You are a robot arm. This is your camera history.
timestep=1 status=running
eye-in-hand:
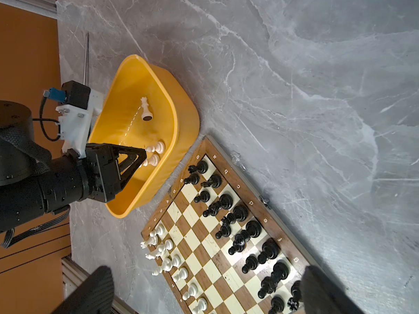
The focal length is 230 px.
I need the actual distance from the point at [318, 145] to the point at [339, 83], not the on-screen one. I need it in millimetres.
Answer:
~64 mm
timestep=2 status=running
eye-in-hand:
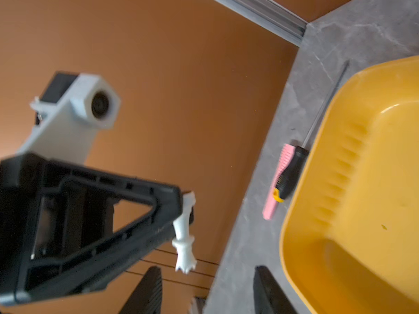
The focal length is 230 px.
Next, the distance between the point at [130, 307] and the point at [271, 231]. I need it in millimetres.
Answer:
The distance is about 401 mm.
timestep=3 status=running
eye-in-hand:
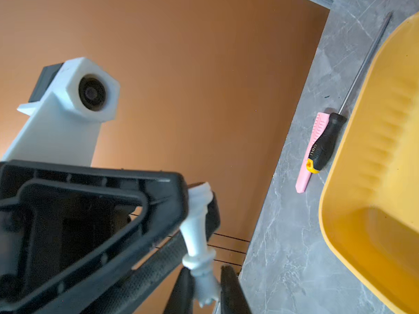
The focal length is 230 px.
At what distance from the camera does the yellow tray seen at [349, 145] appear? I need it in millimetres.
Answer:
Estimated at 277 mm.
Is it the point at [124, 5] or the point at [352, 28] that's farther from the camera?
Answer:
The point at [124, 5] is deeper.
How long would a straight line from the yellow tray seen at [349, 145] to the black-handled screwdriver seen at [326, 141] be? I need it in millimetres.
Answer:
About 103 mm apart.
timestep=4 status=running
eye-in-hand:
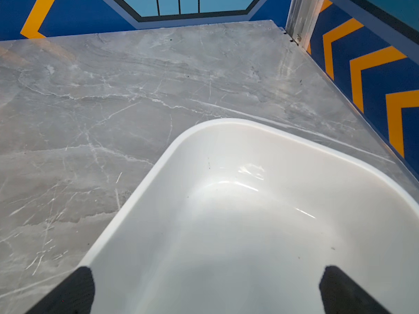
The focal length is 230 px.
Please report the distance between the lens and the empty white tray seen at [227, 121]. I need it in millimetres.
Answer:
That's 175 mm.
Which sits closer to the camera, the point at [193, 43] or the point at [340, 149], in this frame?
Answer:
It's the point at [340, 149].
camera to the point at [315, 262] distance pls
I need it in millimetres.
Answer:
I'd say 182 mm.
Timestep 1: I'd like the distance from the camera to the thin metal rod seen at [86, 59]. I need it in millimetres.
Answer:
Maybe 547 mm.
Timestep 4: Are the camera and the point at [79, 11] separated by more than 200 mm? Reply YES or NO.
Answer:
YES
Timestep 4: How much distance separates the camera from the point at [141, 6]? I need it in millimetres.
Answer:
Around 391 mm.
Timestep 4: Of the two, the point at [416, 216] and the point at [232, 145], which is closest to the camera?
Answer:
The point at [416, 216] is closer.
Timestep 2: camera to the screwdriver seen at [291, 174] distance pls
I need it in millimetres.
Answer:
That's 406 mm.
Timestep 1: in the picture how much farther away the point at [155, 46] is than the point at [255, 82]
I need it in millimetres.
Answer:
It's 105 mm farther away.
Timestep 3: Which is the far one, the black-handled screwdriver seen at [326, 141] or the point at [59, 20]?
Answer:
The point at [59, 20], I'd say.
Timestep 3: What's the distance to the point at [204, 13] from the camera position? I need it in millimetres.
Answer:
Looks like 519 mm.
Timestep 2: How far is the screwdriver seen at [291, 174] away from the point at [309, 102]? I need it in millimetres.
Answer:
Looks like 144 mm.
